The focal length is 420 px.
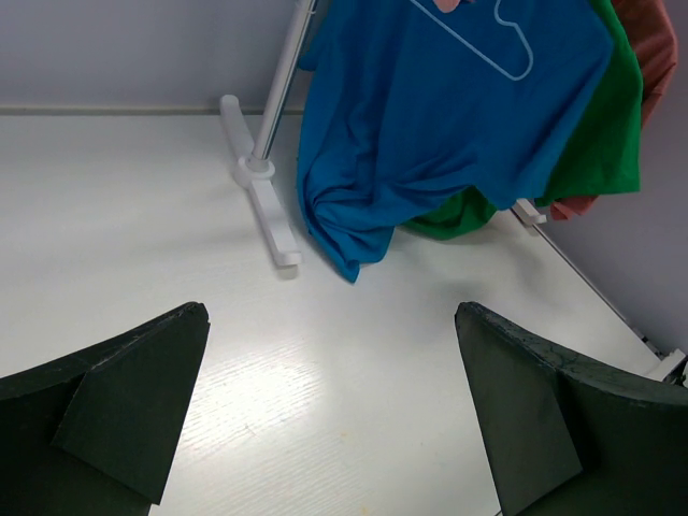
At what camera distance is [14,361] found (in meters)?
0.371

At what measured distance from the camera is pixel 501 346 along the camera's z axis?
0.110 metres

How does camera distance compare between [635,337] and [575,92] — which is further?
[635,337]

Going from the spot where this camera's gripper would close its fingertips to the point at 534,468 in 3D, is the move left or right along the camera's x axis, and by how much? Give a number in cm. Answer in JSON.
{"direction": "right", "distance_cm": 4.7}

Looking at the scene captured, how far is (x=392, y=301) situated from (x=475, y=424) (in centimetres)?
18.4

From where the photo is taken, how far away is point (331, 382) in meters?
0.466

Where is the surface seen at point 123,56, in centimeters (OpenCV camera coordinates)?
(-32.8, -30.4, 61.0)

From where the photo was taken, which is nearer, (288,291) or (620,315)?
(288,291)

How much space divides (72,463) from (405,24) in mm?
636

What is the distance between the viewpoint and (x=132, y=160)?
577 mm

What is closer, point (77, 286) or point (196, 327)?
point (196, 327)

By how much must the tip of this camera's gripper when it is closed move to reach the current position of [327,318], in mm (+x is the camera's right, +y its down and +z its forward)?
(-19, 51, 371)

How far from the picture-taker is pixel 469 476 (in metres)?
0.450

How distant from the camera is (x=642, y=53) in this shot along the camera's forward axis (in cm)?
52.4

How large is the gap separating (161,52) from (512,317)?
670mm

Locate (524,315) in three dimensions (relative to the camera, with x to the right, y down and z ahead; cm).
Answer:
(27.9, 8.1, 66.0)

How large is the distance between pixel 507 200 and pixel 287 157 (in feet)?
1.171

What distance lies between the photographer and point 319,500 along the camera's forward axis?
38.5cm

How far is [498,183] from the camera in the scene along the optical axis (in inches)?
21.37

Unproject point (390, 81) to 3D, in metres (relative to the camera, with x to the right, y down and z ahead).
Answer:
(0.066, -0.276, 0.633)

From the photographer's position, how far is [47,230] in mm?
465

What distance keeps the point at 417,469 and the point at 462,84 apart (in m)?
0.464

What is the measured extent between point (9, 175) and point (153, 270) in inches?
8.33

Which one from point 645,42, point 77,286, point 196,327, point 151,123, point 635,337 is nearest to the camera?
point 196,327

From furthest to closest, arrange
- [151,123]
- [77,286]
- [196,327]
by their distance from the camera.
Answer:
1. [151,123]
2. [77,286]
3. [196,327]

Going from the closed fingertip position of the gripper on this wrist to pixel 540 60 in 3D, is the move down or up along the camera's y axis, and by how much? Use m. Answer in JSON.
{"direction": "up", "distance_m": 0.239}

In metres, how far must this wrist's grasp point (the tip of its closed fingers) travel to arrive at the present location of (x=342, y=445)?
0.323
